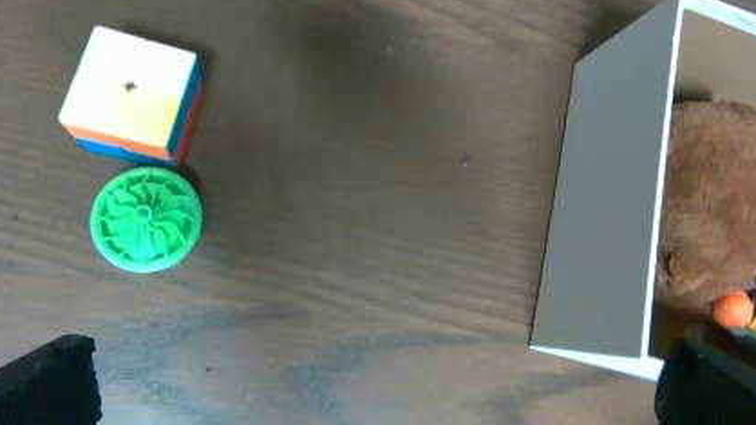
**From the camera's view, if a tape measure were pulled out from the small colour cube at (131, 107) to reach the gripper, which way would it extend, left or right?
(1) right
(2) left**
1

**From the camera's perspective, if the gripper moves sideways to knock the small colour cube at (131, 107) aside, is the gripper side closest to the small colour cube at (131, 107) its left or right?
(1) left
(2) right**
1

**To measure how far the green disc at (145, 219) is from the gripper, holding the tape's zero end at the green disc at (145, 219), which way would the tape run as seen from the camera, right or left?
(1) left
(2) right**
2

